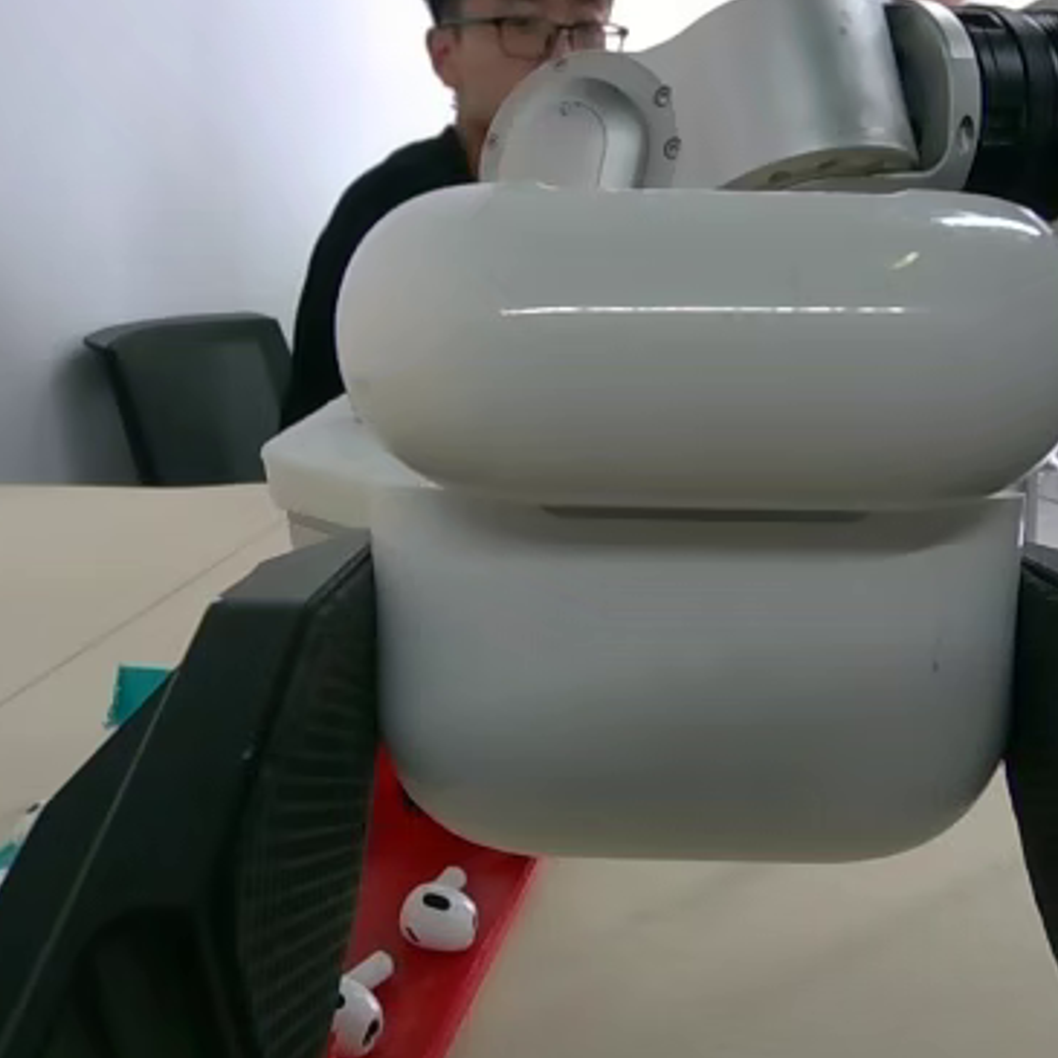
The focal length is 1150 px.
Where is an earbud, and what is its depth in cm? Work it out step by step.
Pixel: (436, 917)
Edges: (400, 926), (472, 904)
Span in pixels = sqrt((472 - 400)^2 + (926 - 904)^2) = 75 px
Real span ≈ 1.9 cm
Depth = focal length * real span / span in pixels = 1150 * 1.9 / 75 = 29.1 cm
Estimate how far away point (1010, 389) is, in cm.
7.5
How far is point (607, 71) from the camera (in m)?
0.277
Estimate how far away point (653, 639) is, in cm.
8.4
